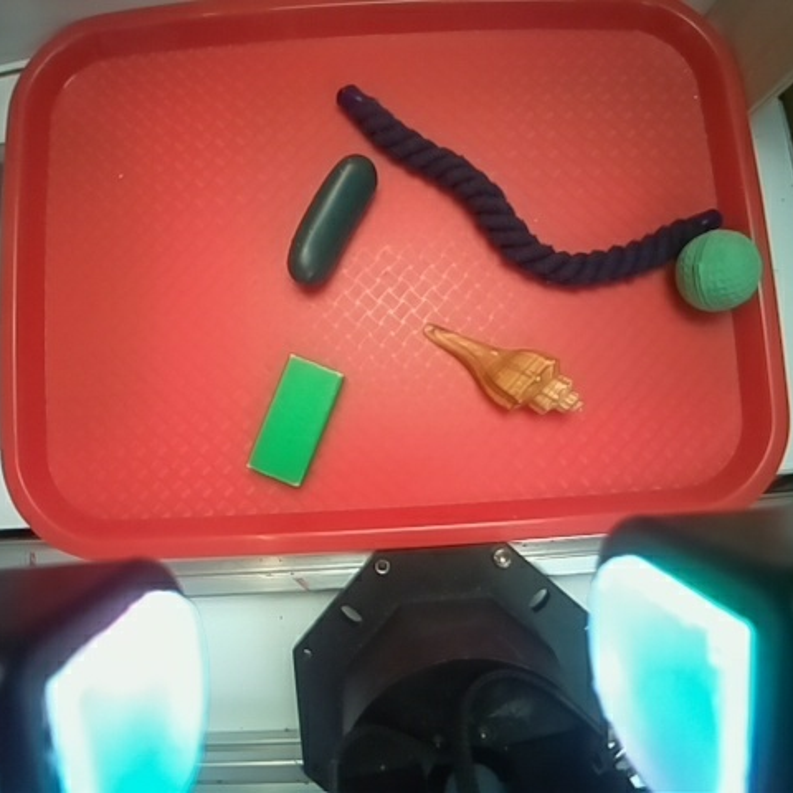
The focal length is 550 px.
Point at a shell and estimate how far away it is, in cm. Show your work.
Location: (517, 379)
Opposite edges: (494, 402), (507, 351)
Size in the image = √((507 - 494)² + (402 - 351)²) = 53 px
Physical size ≈ 2.6 cm
Distance = focal length × physical size / size in the image = 550 × 2.6 / 53 = 27.0 cm
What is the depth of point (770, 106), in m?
0.304
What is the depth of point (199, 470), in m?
0.280
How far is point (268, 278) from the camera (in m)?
0.286
